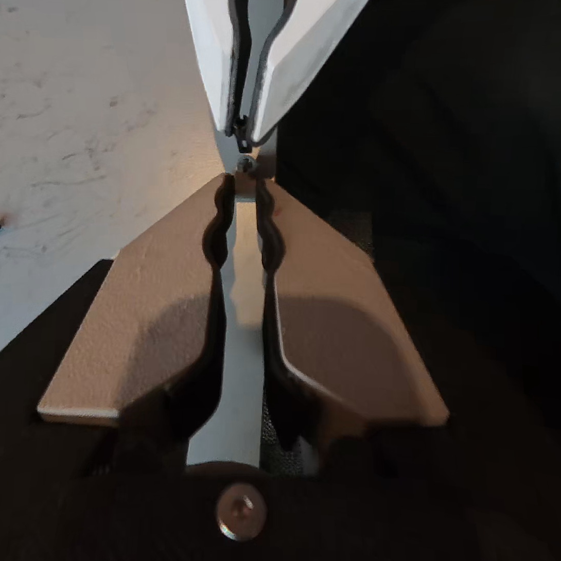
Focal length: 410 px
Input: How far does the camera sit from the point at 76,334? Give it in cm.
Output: The point at 76,334 sits about 7.6 centimeters away.
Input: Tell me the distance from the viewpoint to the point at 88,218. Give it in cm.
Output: Looks like 14.5 centimeters.
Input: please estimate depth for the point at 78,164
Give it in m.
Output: The depth is 0.144 meters.
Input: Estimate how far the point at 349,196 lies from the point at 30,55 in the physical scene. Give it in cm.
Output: Approximately 18.7 centimeters.
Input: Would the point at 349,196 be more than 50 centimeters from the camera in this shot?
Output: no
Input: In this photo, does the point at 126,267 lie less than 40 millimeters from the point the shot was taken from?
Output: no
